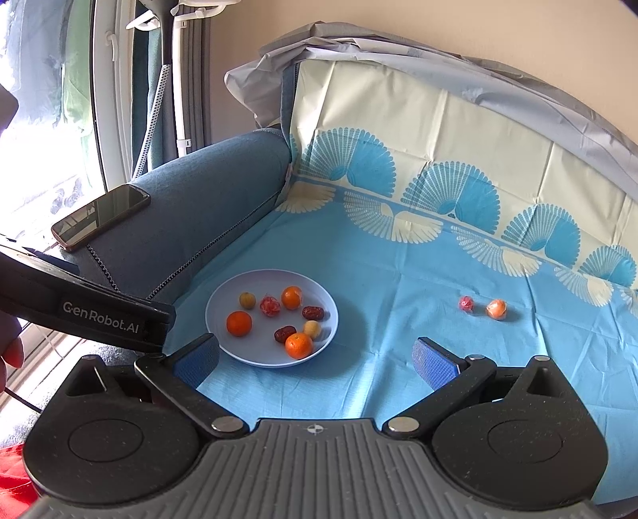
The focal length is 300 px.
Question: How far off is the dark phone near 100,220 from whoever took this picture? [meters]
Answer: ~0.343 meters

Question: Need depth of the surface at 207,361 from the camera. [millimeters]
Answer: ~111 millimeters

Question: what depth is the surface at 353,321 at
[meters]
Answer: ~0.477 meters

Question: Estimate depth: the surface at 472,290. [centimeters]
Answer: ~55.6 centimeters

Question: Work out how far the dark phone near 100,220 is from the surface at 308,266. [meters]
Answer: ~0.382 meters

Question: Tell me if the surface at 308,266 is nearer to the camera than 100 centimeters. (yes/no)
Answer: yes

